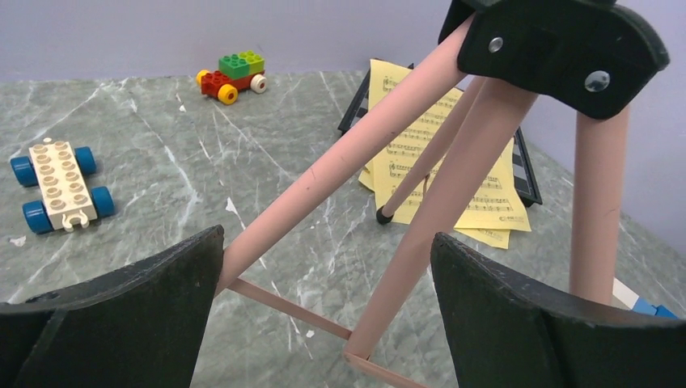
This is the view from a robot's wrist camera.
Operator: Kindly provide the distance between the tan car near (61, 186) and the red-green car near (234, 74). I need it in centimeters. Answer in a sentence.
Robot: In the real scene, the tan car near (61, 186) and the red-green car near (234, 74) are separated by 28.1 centimeters, point to point.
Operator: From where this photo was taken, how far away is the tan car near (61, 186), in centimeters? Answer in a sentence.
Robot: Along the camera's viewing axis, the tan car near (61, 186) is 30.9 centimeters out.
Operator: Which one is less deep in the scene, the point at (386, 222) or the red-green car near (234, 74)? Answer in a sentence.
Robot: Comparing how far the point at (386, 222) and the red-green car near (234, 74) are from the camera, the nearer is the point at (386, 222).
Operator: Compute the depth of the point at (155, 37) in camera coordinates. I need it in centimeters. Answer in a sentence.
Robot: The camera sees the point at (155, 37) at a depth of 49.0 centimeters.
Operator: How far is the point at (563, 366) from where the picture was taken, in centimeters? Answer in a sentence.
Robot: From where the picture was taken, the point at (563, 366) is about 6.1 centimeters away.
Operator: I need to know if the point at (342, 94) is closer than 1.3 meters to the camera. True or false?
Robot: True.
